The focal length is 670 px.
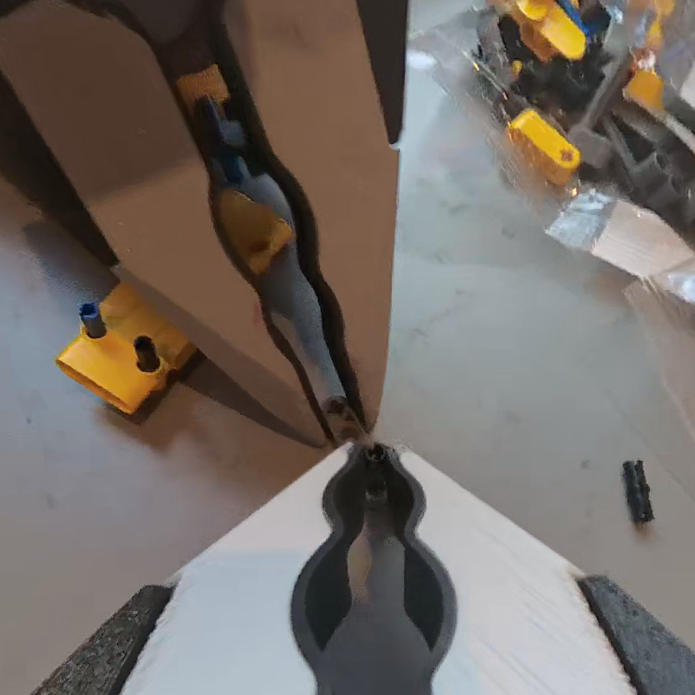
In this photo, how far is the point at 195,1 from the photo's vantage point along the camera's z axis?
16.0cm

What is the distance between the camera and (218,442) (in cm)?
17.9

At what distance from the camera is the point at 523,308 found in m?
0.199

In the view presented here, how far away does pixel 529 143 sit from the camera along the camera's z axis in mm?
221

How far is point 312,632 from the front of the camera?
0.087 metres

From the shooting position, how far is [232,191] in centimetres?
21.5

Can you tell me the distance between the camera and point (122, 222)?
0.466 feet

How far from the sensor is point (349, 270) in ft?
0.508

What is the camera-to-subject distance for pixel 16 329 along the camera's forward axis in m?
0.201
